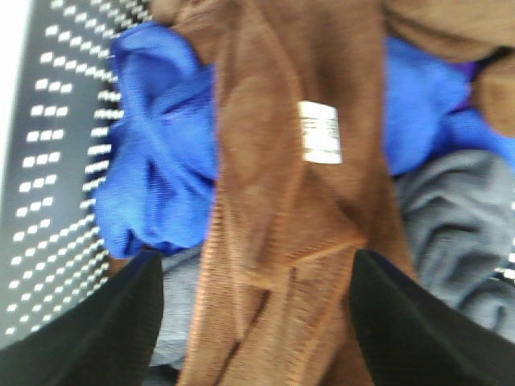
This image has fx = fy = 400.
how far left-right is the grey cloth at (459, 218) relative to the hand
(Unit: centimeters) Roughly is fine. Right: 12 centimeters
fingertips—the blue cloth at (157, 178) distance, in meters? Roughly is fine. 0.11 meters
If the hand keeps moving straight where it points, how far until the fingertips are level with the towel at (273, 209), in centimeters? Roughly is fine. 3 centimeters
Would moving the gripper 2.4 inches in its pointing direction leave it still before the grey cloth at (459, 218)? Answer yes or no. Yes
